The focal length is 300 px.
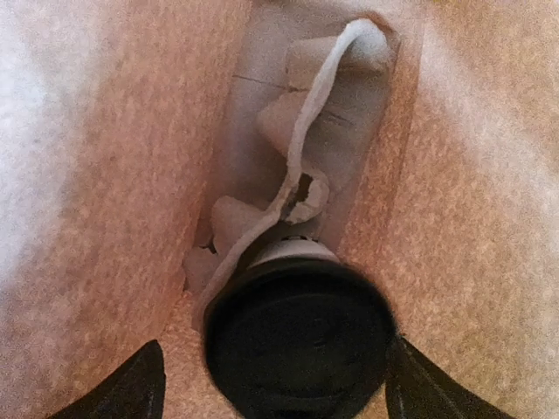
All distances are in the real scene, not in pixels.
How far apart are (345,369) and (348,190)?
5.31 inches

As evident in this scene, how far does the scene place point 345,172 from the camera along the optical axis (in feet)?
0.694

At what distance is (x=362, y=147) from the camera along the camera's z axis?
209 millimetres

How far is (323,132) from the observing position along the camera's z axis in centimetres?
20.5

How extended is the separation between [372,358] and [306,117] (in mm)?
117

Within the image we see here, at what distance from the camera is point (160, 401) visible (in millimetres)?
84

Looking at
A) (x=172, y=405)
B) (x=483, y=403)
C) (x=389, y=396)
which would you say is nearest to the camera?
(x=483, y=403)

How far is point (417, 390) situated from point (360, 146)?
0.172m

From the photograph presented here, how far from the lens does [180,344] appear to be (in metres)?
0.171

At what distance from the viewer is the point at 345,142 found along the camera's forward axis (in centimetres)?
20.8

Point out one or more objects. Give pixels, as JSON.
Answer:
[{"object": "takeout coffee", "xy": [301, 344]}]

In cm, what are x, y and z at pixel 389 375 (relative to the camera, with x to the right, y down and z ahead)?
(4.1, 6.0, 9.0)

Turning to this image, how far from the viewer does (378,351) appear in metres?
0.105

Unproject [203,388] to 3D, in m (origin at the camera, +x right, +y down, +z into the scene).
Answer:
(-0.038, 0.100, 0.143)

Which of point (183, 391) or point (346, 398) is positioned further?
point (183, 391)

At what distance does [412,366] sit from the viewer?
7.3cm

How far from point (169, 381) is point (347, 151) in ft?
0.623

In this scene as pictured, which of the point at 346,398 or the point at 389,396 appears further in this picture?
the point at 346,398
